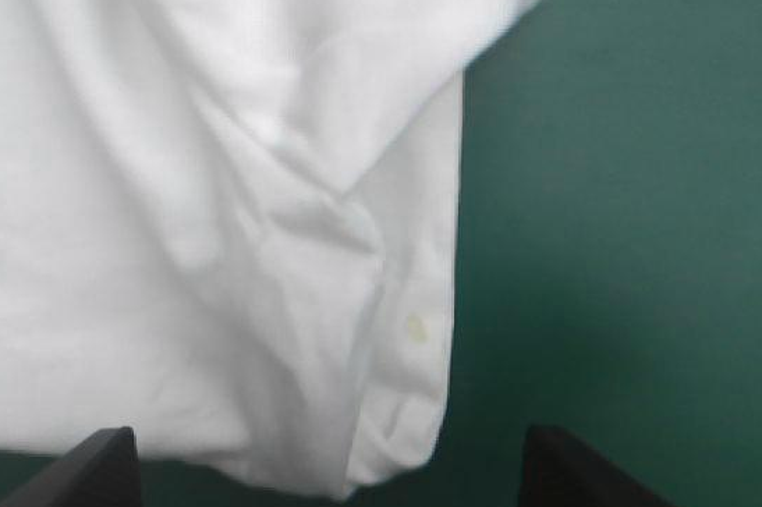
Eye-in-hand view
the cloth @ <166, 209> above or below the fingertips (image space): Above.
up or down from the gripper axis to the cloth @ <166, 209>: Up.
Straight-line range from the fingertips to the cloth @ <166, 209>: 2.2in.
